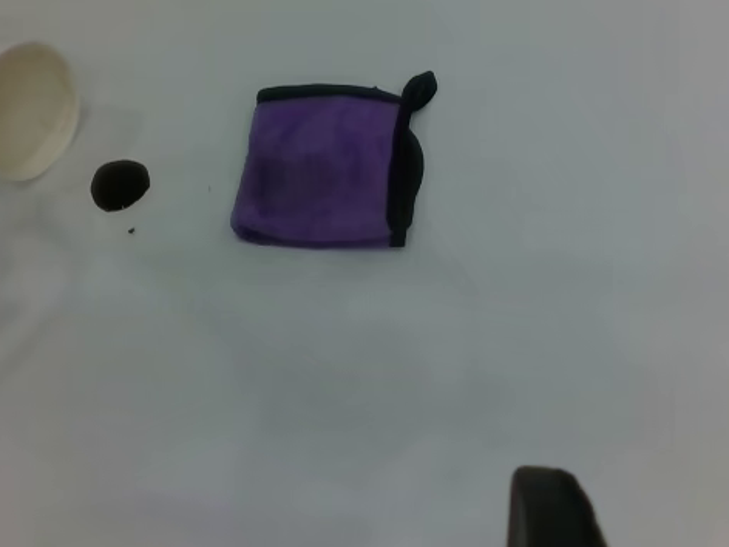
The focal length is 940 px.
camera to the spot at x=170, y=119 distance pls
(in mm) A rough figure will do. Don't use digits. Six hundred thirty-three millimetres
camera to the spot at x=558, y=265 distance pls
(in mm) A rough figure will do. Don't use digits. Five hundred sixty-two millimetres
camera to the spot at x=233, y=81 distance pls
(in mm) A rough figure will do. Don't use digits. Six hundred fifty millimetres
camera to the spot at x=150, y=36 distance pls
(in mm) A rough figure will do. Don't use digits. Six hundred seventy-seven millimetres
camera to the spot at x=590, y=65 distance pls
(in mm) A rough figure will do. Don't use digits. Six hundred forty-six millimetres
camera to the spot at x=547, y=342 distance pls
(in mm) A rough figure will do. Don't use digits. Five hundred thirty-five millimetres
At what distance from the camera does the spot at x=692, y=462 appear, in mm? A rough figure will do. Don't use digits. Four hundred ninety-six millimetres
